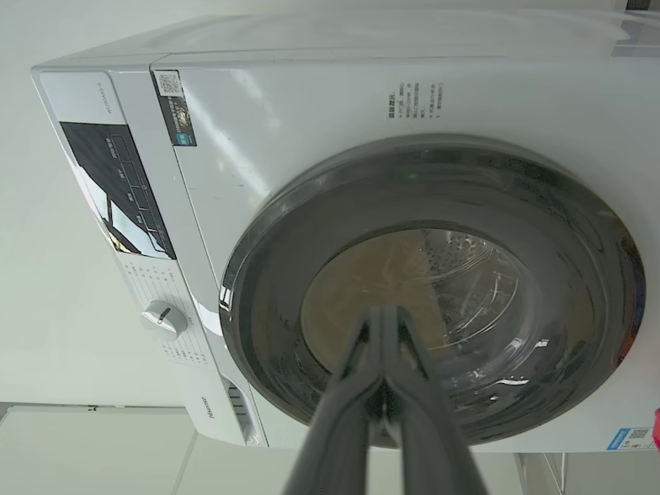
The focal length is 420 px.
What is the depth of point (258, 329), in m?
0.492
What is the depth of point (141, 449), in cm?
164.2
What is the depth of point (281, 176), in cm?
40.4
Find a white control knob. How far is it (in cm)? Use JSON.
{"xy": [162, 318], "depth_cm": 53.3}
